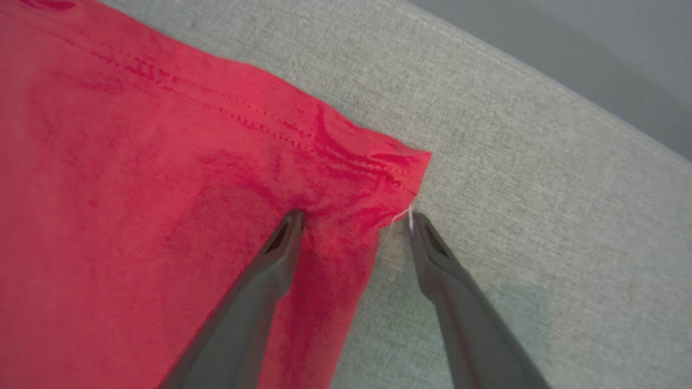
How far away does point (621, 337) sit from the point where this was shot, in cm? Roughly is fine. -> Roughly 10 centimetres.
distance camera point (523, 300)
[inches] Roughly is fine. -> Close to 4 inches.
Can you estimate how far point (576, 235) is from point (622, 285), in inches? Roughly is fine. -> Approximately 1 inch.
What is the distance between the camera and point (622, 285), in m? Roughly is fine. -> Its depth is about 0.10 metres.
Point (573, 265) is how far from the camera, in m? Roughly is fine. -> Close to 0.10 metres.
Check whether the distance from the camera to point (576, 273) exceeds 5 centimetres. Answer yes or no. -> Yes.
